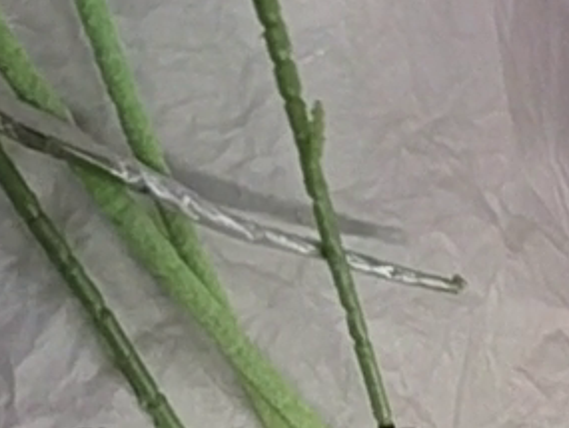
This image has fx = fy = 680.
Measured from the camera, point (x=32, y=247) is 14.0 centimetres away.
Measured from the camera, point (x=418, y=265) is 23.4 centimetres away.
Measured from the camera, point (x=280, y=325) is 19.2 centimetres away.
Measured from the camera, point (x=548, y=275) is 30.9 centimetres away.
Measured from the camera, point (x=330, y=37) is 21.2 centimetres away.
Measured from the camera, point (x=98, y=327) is 14.9 centimetres away.
